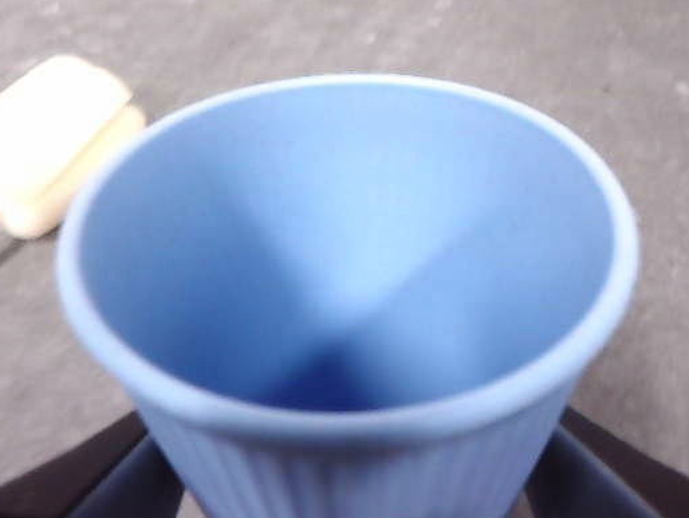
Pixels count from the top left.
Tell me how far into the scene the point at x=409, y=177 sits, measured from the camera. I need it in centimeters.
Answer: 11.3
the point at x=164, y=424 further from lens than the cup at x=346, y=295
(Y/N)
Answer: N.
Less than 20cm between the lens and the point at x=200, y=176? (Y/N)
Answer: Y.
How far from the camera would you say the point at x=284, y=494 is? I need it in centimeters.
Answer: 6.4
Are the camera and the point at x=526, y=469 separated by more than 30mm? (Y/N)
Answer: Y.
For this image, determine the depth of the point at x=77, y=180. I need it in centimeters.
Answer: 26.1
